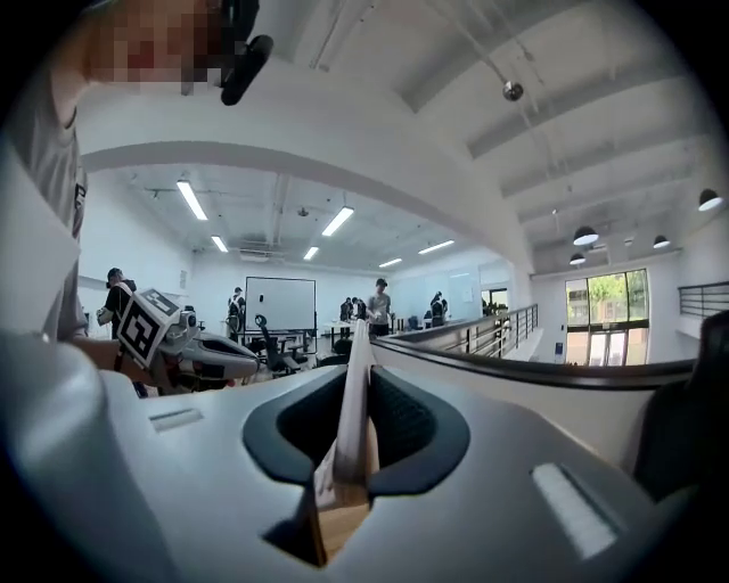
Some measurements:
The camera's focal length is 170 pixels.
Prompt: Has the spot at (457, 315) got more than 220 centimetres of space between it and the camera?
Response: yes

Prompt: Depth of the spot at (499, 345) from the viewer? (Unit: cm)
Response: 245.6

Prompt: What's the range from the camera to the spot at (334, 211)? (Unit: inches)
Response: 161.3

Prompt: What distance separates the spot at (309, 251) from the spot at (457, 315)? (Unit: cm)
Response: 494.8

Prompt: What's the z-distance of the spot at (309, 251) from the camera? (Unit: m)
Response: 5.026

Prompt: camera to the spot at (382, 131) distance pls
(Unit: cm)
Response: 132.7

